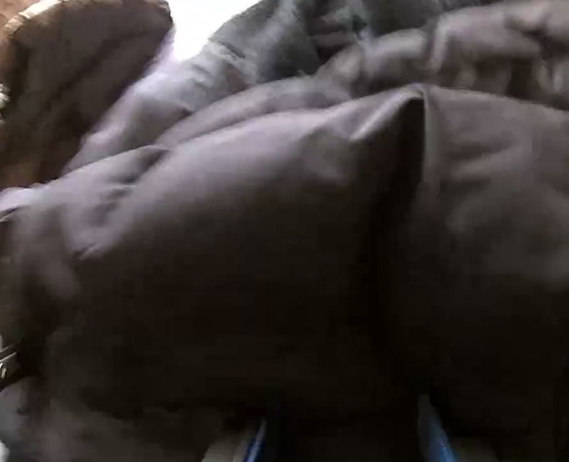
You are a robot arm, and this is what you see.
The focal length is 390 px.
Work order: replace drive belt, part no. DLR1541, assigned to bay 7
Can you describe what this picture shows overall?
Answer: It is a slightly blurry close-up of dark, puffy fabric that looks like a padded jacket, with folds and seams running across it. A brownish area and a bright patch show near the top left. The tips of the gripper poke in at the bottom edge.
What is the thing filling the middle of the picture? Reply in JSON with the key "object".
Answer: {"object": "dark padded fabric, probably a puffer jacket"}
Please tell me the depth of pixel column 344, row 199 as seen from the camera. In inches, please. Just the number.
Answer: 3.0
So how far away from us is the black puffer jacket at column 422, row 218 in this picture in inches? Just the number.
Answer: 3.0
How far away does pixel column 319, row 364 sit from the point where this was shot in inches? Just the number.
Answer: 3.4
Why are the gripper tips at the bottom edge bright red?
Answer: They aren't red; the colour that shows on them is blue.
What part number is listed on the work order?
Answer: DLR1541
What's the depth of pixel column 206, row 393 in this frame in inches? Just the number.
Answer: 3.7
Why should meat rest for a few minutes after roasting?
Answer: Resting helps the meat hold on to its juices when it is cut.
